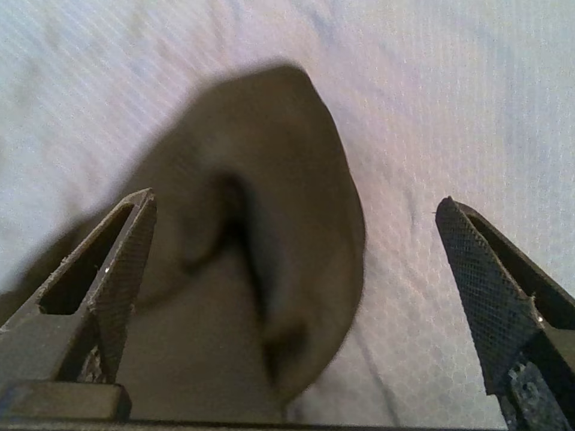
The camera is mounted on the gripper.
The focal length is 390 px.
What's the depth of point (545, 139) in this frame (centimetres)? approximately 26.2 cm
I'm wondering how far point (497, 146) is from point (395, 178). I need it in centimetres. approximately 7.3 cm
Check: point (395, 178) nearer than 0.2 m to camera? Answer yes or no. no
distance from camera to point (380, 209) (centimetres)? approximately 24.3 cm
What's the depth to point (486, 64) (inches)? approximately 10.9 in
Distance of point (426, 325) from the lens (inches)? approximately 8.8 in
